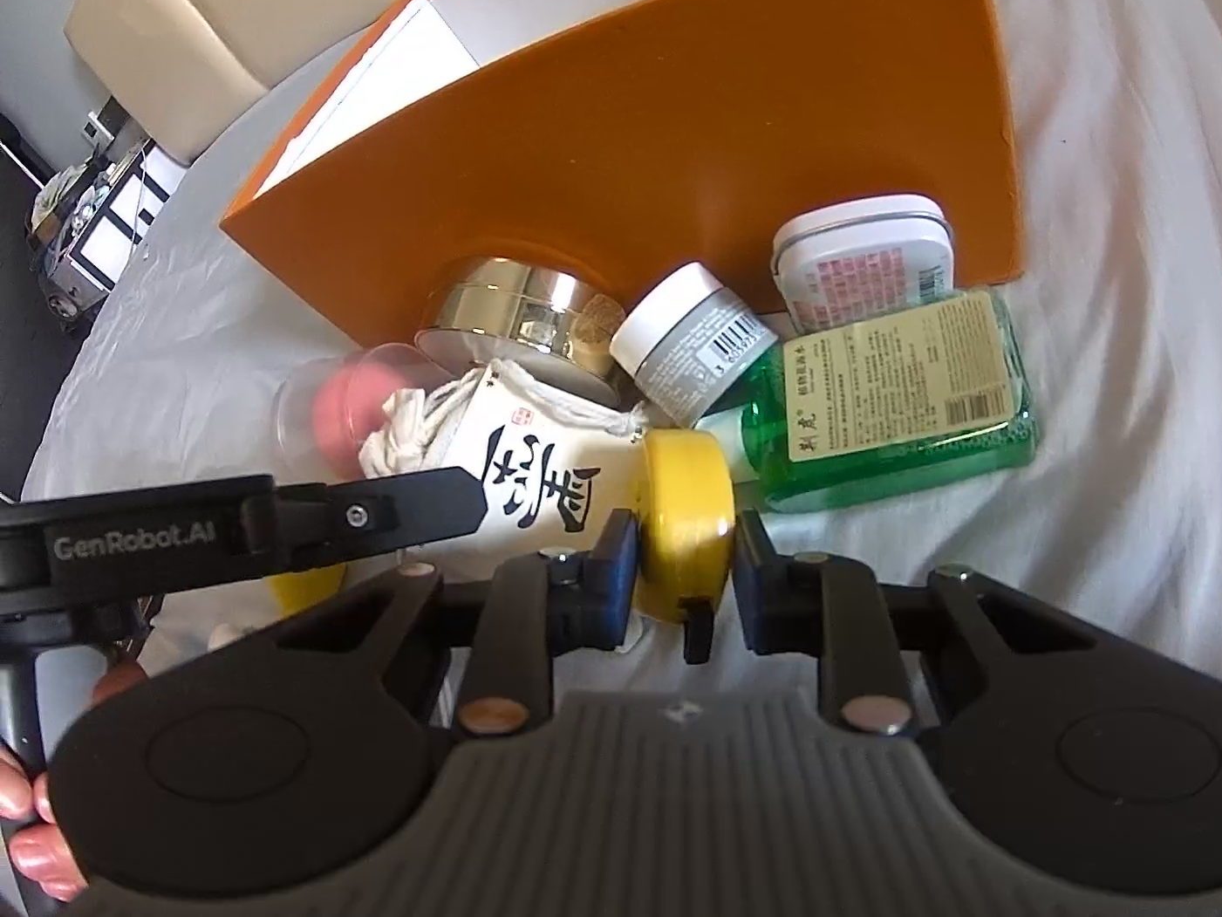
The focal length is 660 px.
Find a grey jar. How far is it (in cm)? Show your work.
Location: (689, 340)
Endpoints: (641, 389), (735, 294)
Span in the image = sqrt((735 - 641)^2 + (389 - 294)^2) = 134 px
Actual span: about 3.7 cm
Distance = focal length * actual span / span in the image = 660 * 3.7 / 134 = 18.2 cm
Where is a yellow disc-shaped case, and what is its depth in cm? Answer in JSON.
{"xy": [684, 515], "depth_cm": 12.5}
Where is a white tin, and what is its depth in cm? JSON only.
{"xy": [863, 263], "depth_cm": 15.3}
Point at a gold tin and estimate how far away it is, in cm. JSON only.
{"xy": [523, 314], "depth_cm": 19.4}
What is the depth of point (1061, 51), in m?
0.223
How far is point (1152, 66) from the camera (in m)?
0.198
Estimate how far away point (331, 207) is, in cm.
20.1
